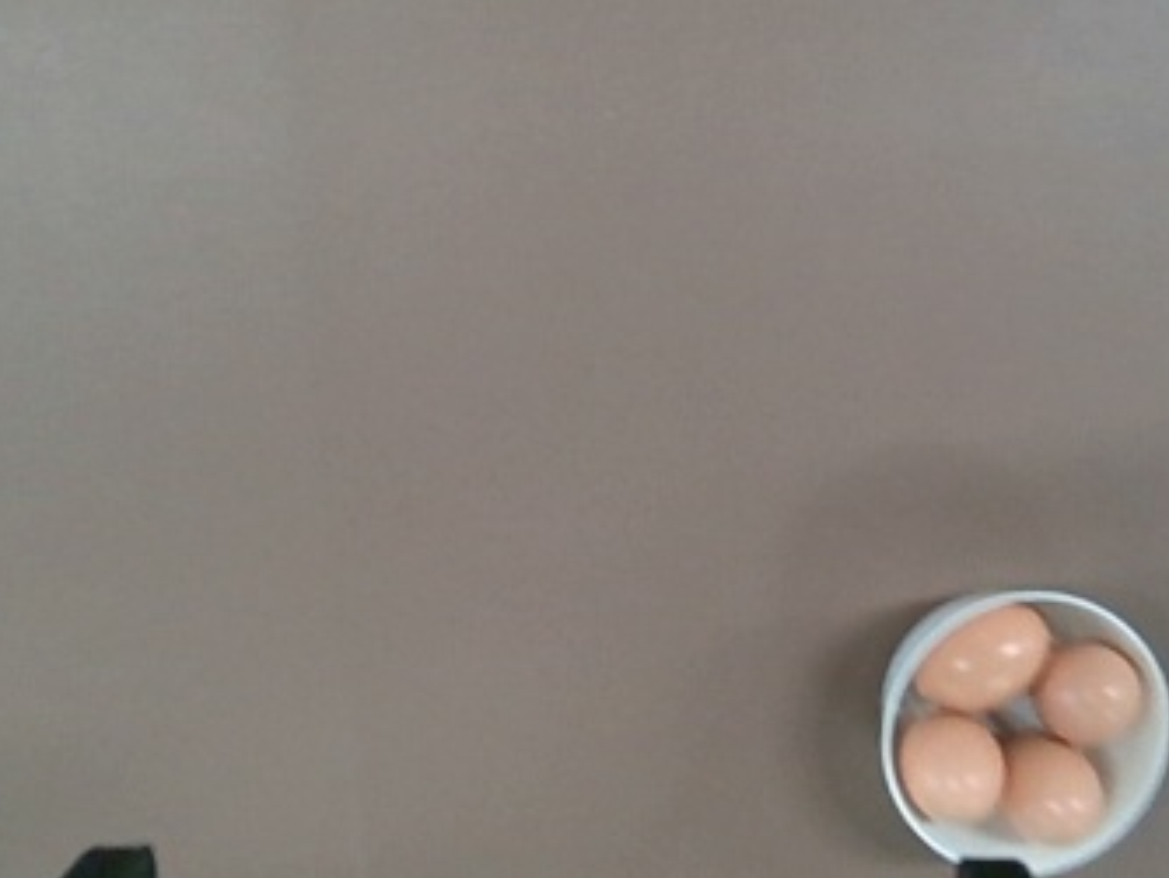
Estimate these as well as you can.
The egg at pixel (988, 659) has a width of 3.5 cm.
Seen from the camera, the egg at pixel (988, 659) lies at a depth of 54.1 cm.
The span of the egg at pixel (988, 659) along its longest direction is 5.5 cm.
